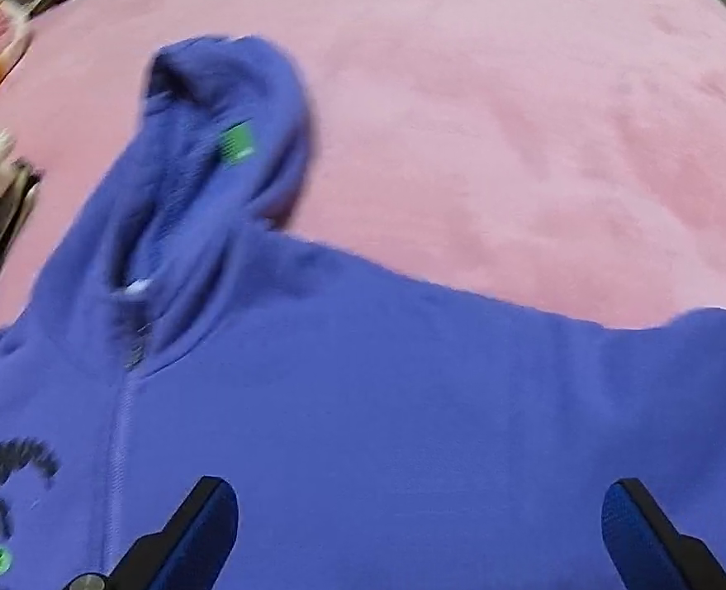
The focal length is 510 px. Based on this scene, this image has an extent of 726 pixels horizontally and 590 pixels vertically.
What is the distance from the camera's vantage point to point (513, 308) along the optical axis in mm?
260

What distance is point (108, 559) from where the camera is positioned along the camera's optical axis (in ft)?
0.752

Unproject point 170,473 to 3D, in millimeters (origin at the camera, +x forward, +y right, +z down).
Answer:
(252, -107, 94)

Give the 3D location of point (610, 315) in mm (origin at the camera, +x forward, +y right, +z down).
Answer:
(251, 133, 9)

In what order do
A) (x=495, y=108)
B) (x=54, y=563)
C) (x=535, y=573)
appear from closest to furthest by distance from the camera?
(x=535, y=573) → (x=54, y=563) → (x=495, y=108)

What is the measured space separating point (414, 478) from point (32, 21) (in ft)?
5.341

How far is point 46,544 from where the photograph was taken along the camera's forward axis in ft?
0.788

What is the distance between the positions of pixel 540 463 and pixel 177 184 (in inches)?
12.62

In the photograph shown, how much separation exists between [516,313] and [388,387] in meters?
0.077

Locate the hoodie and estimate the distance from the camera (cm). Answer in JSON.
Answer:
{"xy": [416, 415], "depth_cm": 23.6}

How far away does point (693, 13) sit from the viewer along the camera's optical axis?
41.9cm

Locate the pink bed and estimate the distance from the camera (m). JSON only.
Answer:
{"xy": [581, 77], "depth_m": 0.376}

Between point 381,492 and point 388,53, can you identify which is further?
point 388,53

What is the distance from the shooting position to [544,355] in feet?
0.771

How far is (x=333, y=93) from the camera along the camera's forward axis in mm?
424

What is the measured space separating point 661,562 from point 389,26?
0.532 m

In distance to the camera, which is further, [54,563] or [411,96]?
[411,96]

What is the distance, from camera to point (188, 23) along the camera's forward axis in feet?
2.107

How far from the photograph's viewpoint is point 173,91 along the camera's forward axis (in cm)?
39.3
